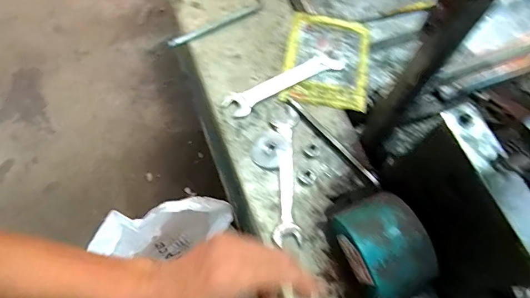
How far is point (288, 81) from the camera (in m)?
0.507
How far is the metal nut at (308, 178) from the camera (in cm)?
46.7
